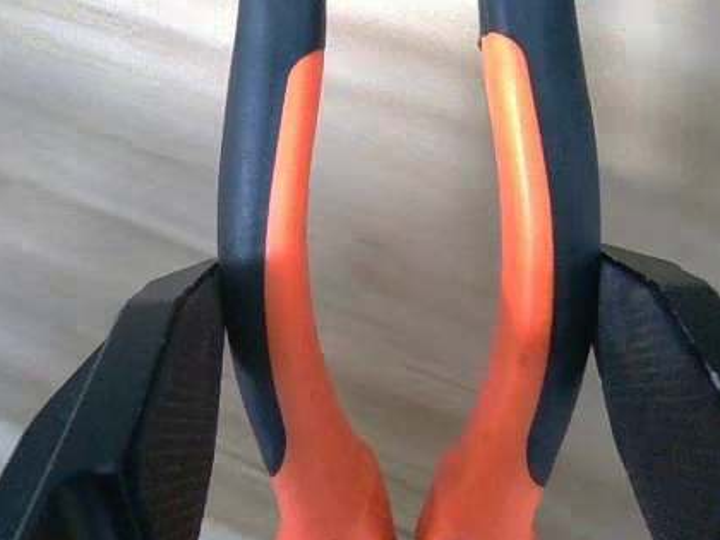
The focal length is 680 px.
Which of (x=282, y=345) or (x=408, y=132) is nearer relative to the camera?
(x=282, y=345)

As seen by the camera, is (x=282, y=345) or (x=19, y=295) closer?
(x=282, y=345)

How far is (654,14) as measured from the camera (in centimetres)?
15.0

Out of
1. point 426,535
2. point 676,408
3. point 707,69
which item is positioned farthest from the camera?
point 707,69

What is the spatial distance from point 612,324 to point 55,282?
0.14m

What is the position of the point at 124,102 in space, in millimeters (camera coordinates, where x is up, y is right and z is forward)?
(43, -61, 170)

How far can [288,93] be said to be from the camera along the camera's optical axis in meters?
0.09

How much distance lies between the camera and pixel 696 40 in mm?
149

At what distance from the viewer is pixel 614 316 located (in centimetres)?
8.8

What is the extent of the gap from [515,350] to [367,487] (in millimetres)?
29

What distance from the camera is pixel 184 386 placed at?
0.256 feet

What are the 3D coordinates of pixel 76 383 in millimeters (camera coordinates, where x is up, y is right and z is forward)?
(-12, -30, 71)

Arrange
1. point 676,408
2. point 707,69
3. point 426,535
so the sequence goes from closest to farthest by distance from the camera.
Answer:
point 676,408
point 426,535
point 707,69

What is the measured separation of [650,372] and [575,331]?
12mm

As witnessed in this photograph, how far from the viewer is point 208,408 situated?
8.8 cm

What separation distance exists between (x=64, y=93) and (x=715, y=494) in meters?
0.17

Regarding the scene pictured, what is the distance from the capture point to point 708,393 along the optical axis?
0.07m

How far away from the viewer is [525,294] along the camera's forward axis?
8.8 centimetres

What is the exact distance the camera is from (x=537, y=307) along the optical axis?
8.8cm

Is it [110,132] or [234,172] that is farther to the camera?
[110,132]

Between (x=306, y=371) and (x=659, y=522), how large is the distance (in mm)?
46

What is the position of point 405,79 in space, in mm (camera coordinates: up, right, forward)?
(45, 11, 158)
